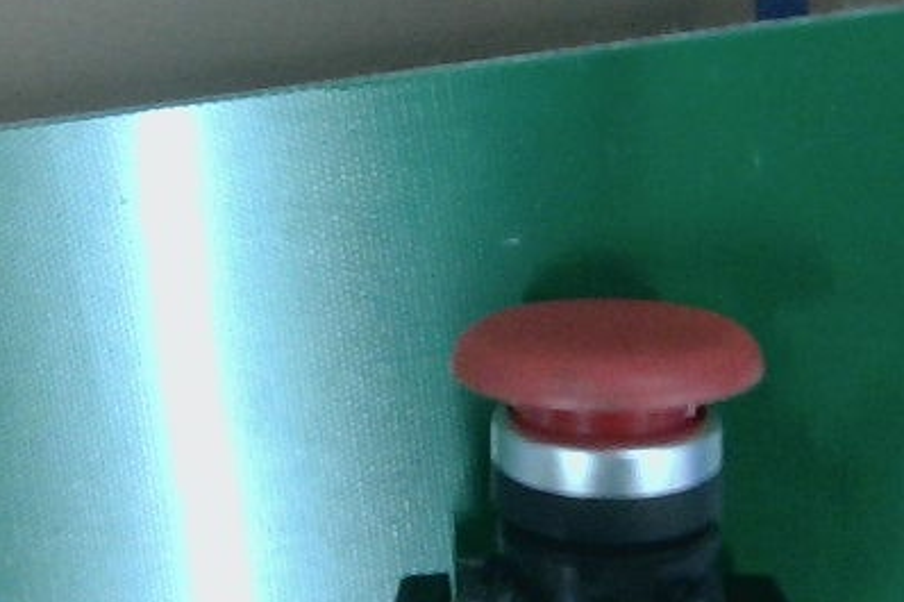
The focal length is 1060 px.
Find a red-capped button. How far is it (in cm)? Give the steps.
Position in the image: (587, 371)
Endpoints: (455, 371), (762, 371)
Size in pixels = 762 - 455 = 307 px
Physical size: about 4.0 cm
Depth = focal length * physical size / size in pixels = 1060 * 4.0 / 307 = 13.8 cm
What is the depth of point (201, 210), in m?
0.16
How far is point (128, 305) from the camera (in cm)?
16.5
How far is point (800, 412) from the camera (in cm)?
15.5
